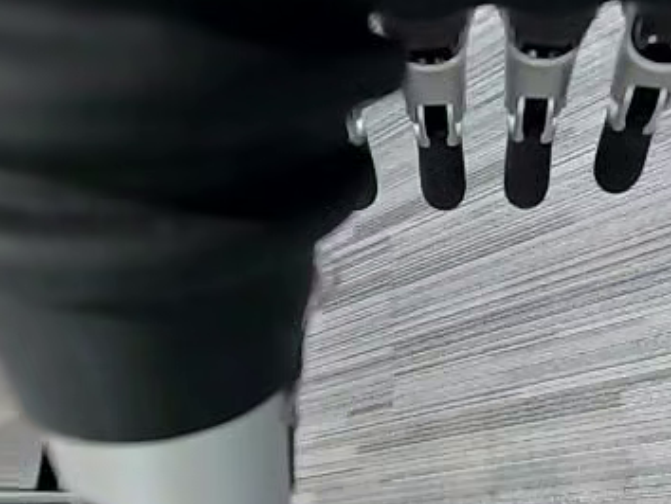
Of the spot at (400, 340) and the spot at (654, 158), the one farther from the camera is the spot at (400, 340).
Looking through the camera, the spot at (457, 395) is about 75.6cm away.
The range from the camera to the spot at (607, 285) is 66.8cm.
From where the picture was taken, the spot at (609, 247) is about 68.1cm away.
